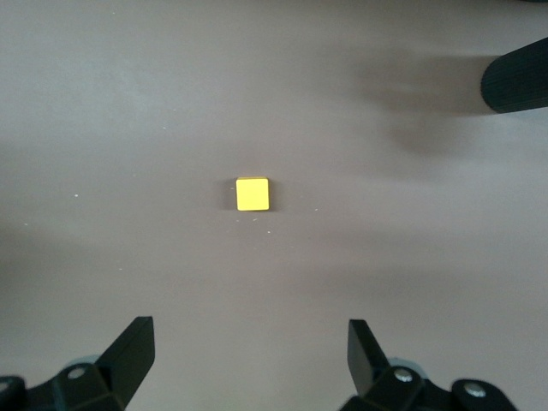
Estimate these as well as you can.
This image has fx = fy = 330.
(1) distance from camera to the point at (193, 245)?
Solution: It's 0.589 m away.
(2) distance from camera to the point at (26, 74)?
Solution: It's 0.530 m away.
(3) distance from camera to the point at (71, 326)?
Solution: It's 0.605 m away.
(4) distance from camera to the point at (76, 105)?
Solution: It's 0.541 m away.
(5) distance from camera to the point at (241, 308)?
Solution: It's 0.614 m away.
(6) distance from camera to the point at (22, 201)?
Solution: It's 0.563 m away.
